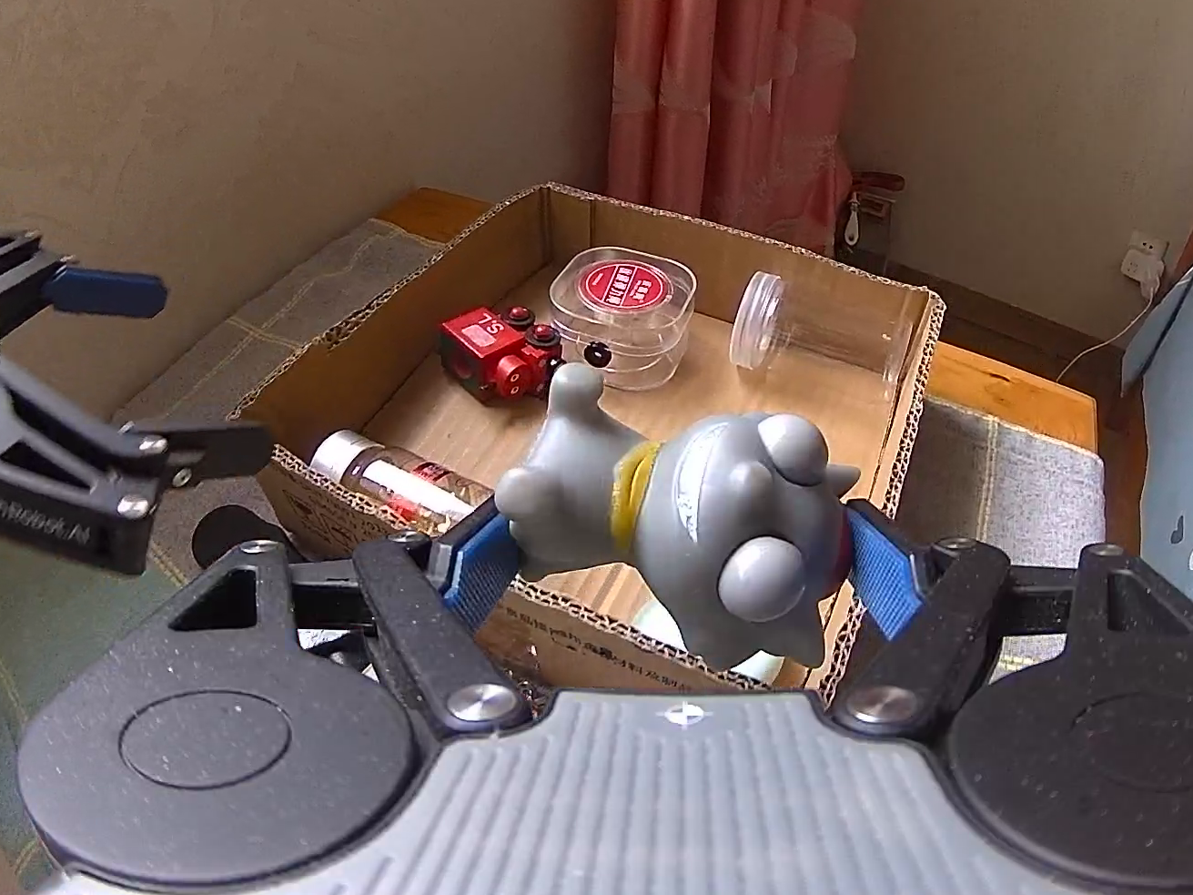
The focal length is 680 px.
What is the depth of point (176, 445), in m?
0.146
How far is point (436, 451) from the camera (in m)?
0.311
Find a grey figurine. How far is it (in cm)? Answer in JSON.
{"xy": [730, 520], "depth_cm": 10.9}
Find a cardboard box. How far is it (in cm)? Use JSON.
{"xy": [370, 376], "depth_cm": 31.3}
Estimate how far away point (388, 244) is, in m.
0.470
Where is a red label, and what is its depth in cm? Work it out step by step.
Pixel: (623, 286)
Opposite edges: (578, 285), (670, 285)
Span in pixels = 670 - 578 = 92 px
Actual span ≈ 5.0 cm
Distance = focal length * actual span / span in pixels = 680 * 5.0 / 92 = 37.0 cm
